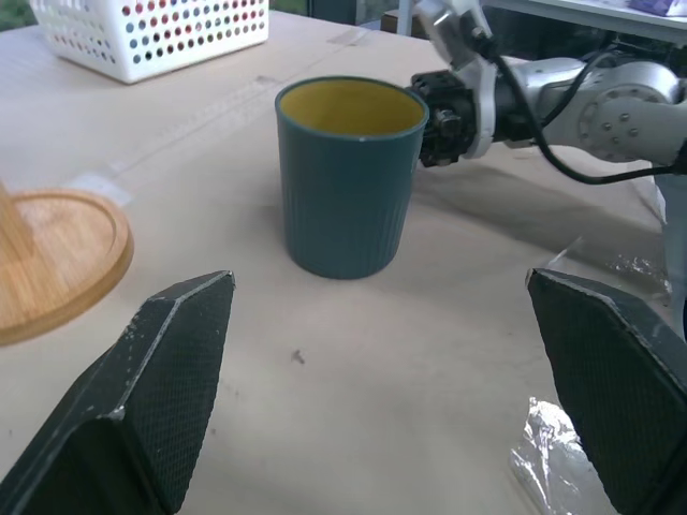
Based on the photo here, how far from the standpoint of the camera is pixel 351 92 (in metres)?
0.245

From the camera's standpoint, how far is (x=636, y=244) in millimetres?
292

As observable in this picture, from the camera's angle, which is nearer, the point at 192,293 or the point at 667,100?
the point at 192,293

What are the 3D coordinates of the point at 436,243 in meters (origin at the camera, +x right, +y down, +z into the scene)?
(0.060, -0.011, 0.280)

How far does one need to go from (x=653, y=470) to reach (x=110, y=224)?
287mm

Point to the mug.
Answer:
(351, 173)

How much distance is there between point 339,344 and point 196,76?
0.403m

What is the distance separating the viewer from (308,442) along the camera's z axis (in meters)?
0.175

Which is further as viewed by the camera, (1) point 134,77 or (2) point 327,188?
(1) point 134,77

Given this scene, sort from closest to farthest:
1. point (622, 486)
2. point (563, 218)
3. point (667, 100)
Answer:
point (622, 486) → point (667, 100) → point (563, 218)

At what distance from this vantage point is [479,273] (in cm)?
26.0

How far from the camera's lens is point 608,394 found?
70mm

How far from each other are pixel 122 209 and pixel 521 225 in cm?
28.0

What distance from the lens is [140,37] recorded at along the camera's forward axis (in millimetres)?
430

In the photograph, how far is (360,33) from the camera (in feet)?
2.075

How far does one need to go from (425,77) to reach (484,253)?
0.123m

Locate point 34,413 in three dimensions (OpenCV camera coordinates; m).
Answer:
(-0.134, 0.067, 0.180)

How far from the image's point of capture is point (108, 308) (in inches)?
8.92
